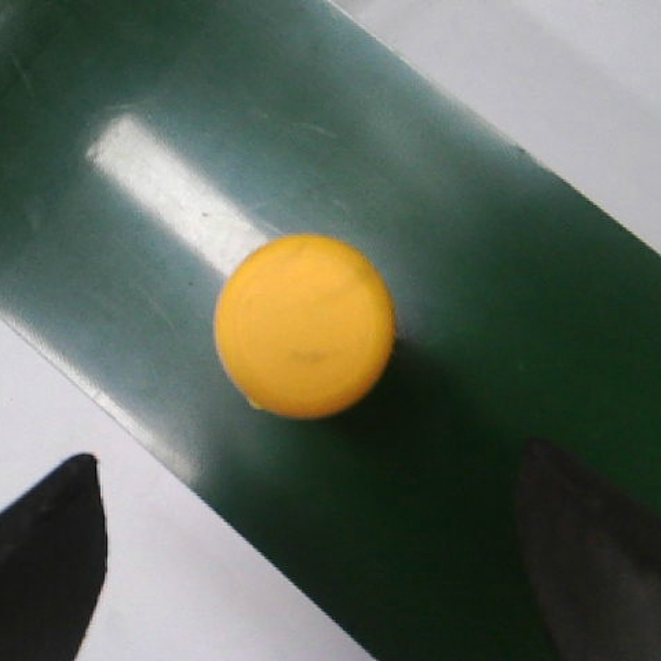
Suppose the photo is turned upside down. Does the long green belt near [39, 130] end up nearer the top than the yellow button near [305, 317]? no
If this image loads line by line from the bottom up, which of the yellow button near [305, 317] or the long green belt near [39, 130] appears on screen first? the yellow button
If the long green belt near [39, 130] and the yellow button near [305, 317] were packed into a tray keeping their left-to-right order from the photo, which end would the yellow button near [305, 317] go in, left or right? right
Is the list [the long green belt near [39, 130], the yellow button near [305, 317]] already sorted by image x from largest to smallest, with x growing rightward? no
Which would a lidar pulse from the camera bounce back from later: the yellow button near [305, 317] or the long green belt near [39, 130]? the long green belt
